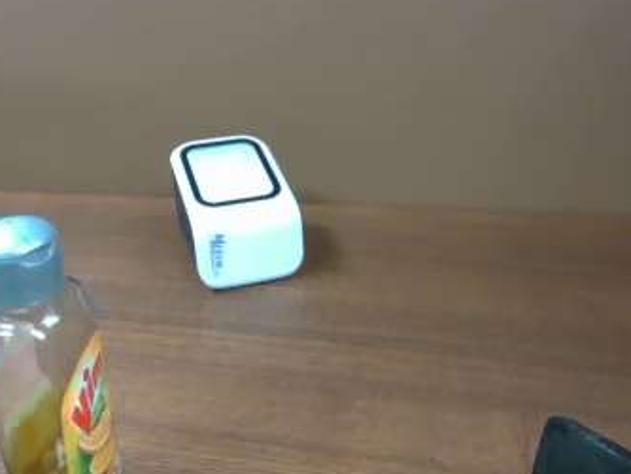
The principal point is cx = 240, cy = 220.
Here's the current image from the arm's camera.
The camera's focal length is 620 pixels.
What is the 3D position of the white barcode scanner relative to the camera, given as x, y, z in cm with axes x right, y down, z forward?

(0.0, -0.8, 48.3)

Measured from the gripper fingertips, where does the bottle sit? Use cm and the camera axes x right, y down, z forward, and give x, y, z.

(-7.6, 1.0, 13.1)

